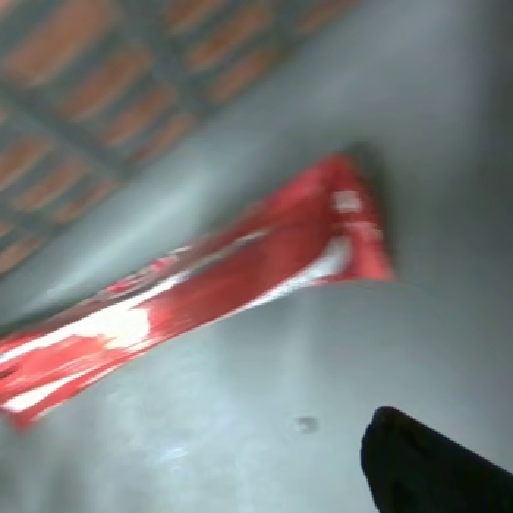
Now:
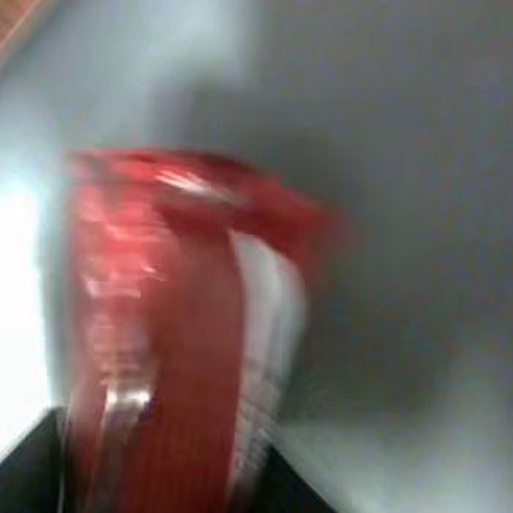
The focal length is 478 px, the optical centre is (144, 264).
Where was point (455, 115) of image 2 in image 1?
[467, 161]
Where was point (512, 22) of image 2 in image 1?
[509, 117]
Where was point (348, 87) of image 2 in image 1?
[407, 136]
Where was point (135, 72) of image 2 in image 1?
[291, 110]
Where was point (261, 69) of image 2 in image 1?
[360, 119]
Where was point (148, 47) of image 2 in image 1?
[301, 98]
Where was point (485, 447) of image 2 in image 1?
[455, 359]
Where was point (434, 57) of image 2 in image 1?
[460, 128]
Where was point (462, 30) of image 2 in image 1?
[479, 116]
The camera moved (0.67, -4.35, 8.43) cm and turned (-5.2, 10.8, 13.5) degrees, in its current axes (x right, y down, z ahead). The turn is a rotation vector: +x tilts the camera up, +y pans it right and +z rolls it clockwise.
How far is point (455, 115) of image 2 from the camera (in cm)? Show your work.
Same point in image 1: (467, 161)
Lens distortion: small
With the camera's turn undone = (467, 161) rotated by (5.2, -10.8, -13.5) degrees = (323, 69)
Shift in x = 323 - 455 = -132 px
Pixels from centre = 323 - 144 = 179 px
Depth = (focal length * move right - pixels from centre * move ahead) / shift = (478 * 0.67 - 179 * 8.43) / (-132) = (320.26 - 1508.97) / (-132) = -1188.71 / (-132) = 9.0 cm
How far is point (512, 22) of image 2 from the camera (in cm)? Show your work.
Same point in image 1: (509, 117)
Lens distortion: too large to triangulate
Estimated depth ≈ 8.9 cm
